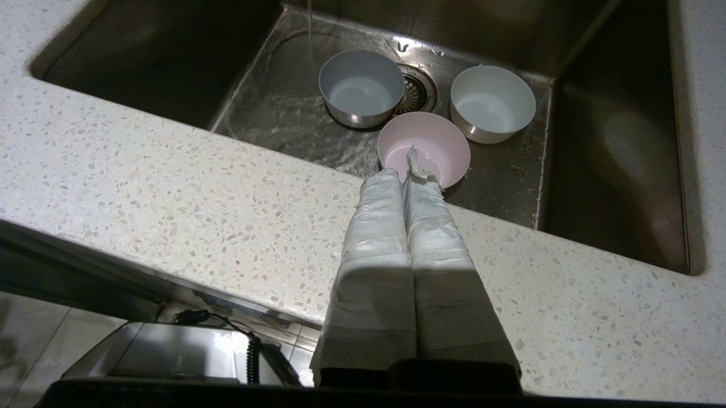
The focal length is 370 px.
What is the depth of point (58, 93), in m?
0.252
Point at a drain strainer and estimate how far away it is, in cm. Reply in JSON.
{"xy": [420, 98], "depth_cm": 57.7}
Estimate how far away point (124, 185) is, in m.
0.225
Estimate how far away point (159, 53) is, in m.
0.407
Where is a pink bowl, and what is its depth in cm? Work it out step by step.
Pixel: (420, 129)
Edges: (377, 142), (469, 155)
Size in the image = √((469 − 377)² + (155 − 142)²) = 93 px
True size ≈ 12.7 cm
Distance from the camera = focal length × true size ÷ size in the image = 370 × 12.7 ÷ 93 = 50.5 cm
